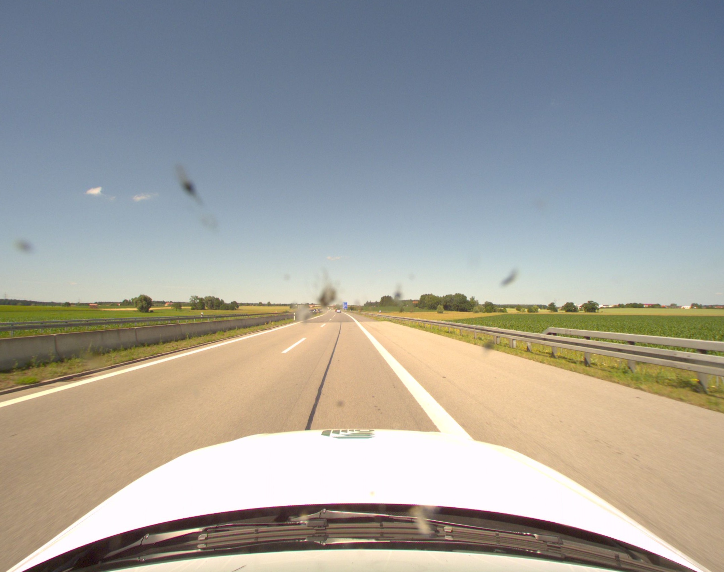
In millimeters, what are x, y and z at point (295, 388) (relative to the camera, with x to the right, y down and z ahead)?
(-1348, 2021, 6271)

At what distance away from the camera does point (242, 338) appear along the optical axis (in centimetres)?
1798

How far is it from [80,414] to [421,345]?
11.1m

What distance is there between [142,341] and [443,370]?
1176cm

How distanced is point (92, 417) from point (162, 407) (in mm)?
910

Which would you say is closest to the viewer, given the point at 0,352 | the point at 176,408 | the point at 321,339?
the point at 176,408

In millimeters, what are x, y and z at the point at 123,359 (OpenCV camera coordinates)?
(-7560, 2310, 9679)

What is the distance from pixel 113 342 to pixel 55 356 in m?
2.60

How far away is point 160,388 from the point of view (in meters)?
6.22

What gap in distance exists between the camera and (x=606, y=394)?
5.76 m

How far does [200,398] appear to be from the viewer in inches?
218

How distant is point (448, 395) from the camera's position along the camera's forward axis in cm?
566

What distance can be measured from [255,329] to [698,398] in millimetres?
24387

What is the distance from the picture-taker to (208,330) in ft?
61.7

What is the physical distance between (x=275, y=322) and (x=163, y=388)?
29.8 meters

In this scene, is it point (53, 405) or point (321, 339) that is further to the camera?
point (321, 339)

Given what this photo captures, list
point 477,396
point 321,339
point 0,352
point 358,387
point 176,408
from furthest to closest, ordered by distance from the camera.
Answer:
point 321,339, point 0,352, point 358,387, point 477,396, point 176,408

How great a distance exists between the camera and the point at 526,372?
24.9ft

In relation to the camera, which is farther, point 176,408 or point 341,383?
point 341,383

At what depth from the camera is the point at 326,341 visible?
15791 millimetres

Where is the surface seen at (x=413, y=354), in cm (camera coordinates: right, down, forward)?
(167, 228, 1071)

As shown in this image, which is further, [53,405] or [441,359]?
[441,359]

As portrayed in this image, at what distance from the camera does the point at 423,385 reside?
6.34m
